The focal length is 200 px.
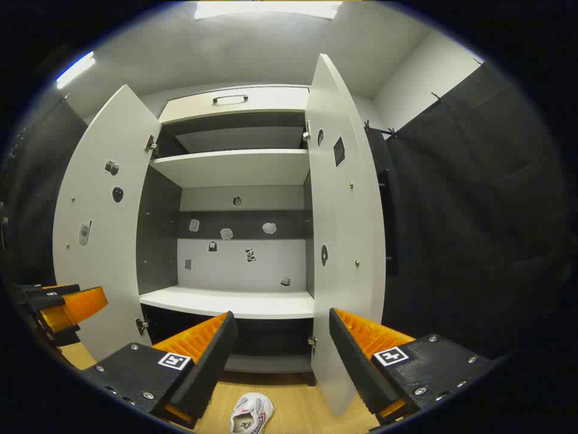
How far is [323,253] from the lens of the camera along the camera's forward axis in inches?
13.42

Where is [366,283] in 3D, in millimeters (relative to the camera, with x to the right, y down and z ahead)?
(79, 74, 172)

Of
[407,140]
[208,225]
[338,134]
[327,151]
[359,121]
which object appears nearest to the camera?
[359,121]

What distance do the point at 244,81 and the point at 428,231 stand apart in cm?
240.7

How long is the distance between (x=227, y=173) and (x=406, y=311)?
1117mm

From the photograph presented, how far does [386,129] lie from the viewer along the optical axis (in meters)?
1.110

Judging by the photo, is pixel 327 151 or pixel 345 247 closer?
pixel 345 247

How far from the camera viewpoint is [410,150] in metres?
0.898

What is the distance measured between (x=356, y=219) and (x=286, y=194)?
55.0 centimetres

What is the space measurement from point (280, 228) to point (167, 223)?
42.6 cm

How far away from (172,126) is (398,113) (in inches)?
77.72

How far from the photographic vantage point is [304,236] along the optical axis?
28.09 inches

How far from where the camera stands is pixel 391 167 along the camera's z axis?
0.997m

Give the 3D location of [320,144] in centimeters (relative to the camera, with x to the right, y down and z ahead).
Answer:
(6.4, -16.5, 36.2)

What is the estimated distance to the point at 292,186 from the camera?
753mm

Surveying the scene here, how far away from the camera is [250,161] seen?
1.780ft

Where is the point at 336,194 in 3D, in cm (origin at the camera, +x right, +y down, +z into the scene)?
(7.1, -3.7, 28.2)

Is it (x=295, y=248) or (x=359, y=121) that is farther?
(x=295, y=248)

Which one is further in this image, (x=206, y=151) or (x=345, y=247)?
(x=206, y=151)

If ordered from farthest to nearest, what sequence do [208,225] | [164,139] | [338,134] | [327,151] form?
[208,225] → [164,139] → [327,151] → [338,134]

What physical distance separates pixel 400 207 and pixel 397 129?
0.651 metres

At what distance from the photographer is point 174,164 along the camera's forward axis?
19.57 inches

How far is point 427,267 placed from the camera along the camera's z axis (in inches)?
28.65
